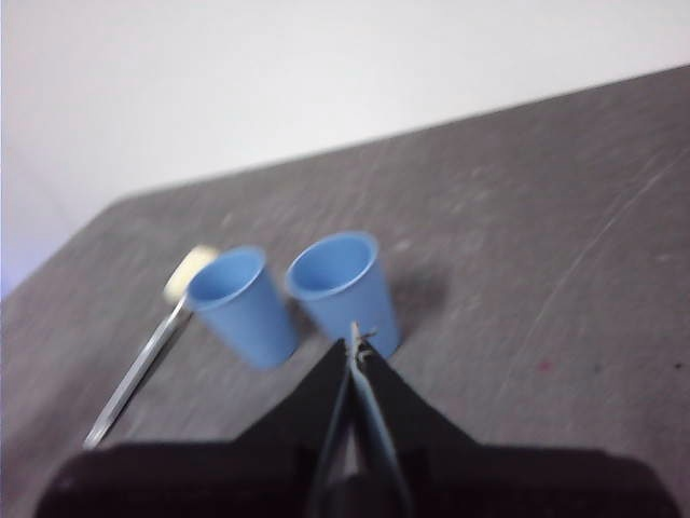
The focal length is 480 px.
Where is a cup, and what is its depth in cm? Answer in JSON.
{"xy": [235, 304], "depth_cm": 43.2}
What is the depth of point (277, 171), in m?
0.901
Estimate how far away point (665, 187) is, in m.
0.492
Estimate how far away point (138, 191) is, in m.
1.085
